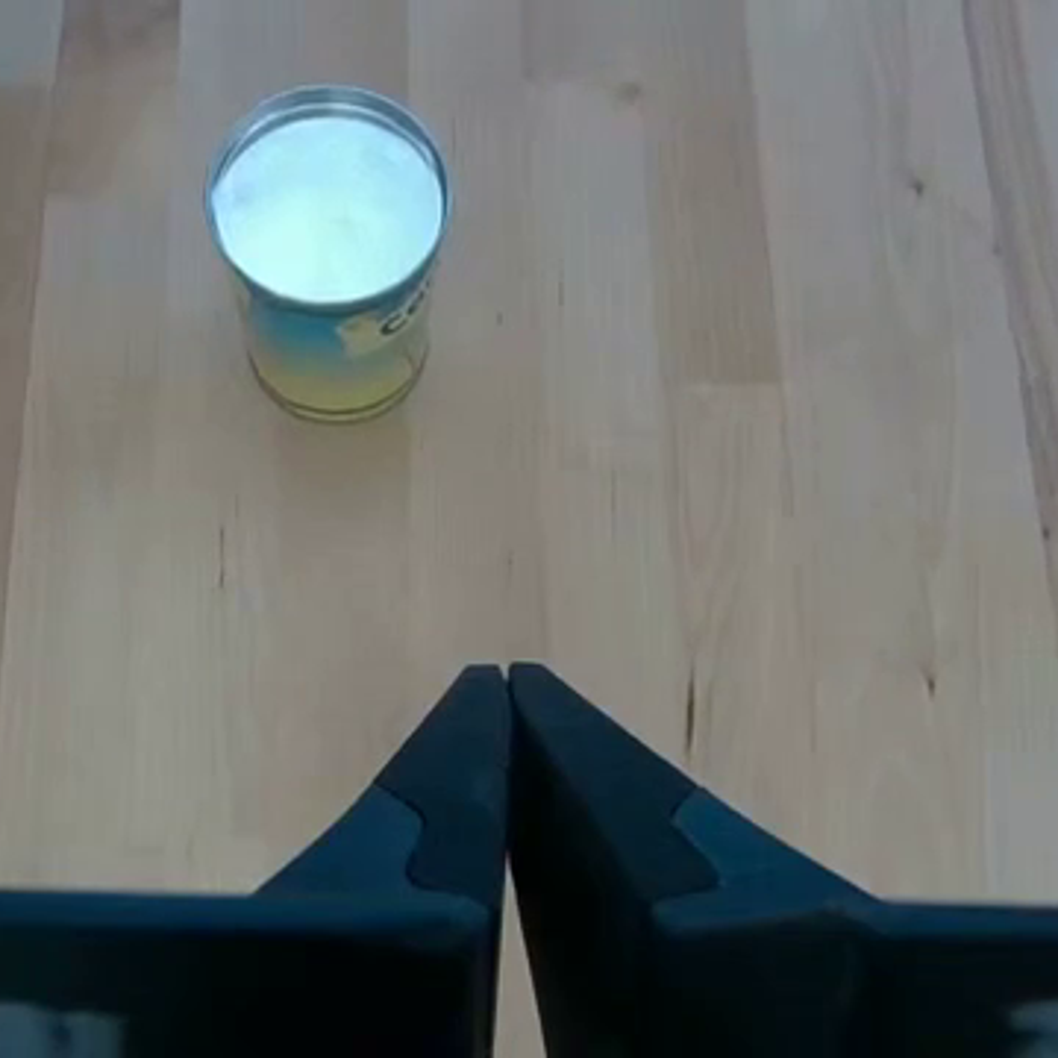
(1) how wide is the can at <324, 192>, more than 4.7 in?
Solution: No.
